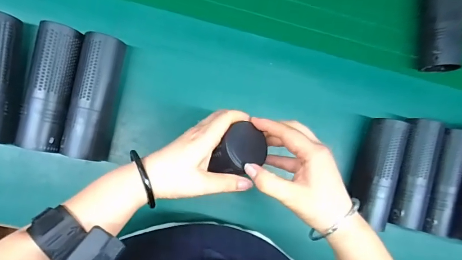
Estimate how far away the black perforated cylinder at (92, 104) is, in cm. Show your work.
Endpoints: (109, 35), (82, 159)
Real size ≈ 17.2 cm
Size in the image = sqrt((109 - 82)^2 + (159 - 35)^2) = 127 px
Focal length ≈ 340 px
Distance from the camera = focal length * real size / size in the image = 340 * 17.2 / 127 = 46.0 cm
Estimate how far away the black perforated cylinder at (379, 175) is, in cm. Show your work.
Endpoints: (403, 119), (375, 230)
Real size ≈ 17.0 cm
Size in the image = sqrt((403 - 375)^2 + (230 - 119)^2) = 114 px
Distance from the camera = focal length * real size / size in the image = 340 * 17.0 / 114 = 50.7 cm
